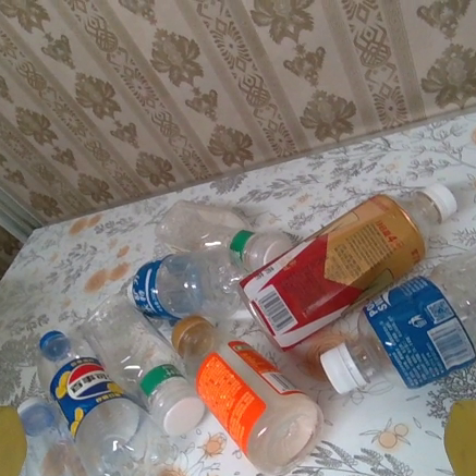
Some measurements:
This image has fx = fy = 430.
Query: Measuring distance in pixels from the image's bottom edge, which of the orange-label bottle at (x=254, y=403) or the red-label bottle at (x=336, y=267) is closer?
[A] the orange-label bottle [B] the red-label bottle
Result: A
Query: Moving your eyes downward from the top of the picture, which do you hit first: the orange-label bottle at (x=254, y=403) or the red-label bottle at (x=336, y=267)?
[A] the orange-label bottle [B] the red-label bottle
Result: B
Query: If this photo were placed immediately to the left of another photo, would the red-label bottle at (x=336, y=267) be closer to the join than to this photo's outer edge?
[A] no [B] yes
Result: B
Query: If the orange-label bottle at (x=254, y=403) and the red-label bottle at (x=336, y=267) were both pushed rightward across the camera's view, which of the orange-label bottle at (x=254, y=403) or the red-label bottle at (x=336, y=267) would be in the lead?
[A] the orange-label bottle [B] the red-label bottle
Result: B
